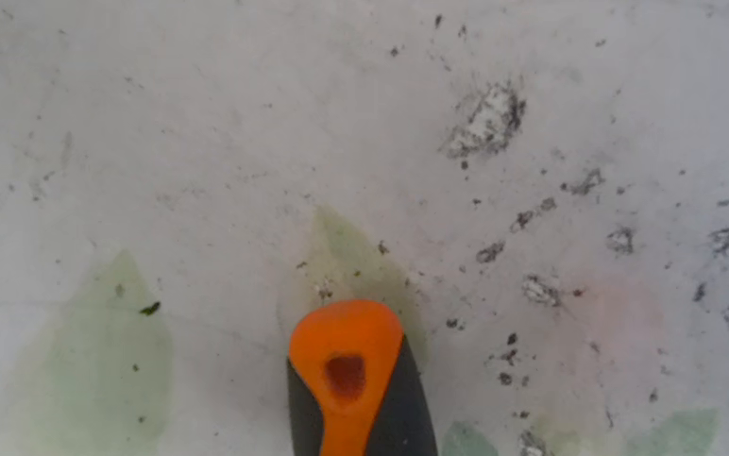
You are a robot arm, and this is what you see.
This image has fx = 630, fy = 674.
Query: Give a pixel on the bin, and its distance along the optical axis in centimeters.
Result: not visible
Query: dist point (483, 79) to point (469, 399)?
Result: 6.1 cm
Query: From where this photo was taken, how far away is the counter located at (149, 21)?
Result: 12.5 cm
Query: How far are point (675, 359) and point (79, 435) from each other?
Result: 12.2 cm
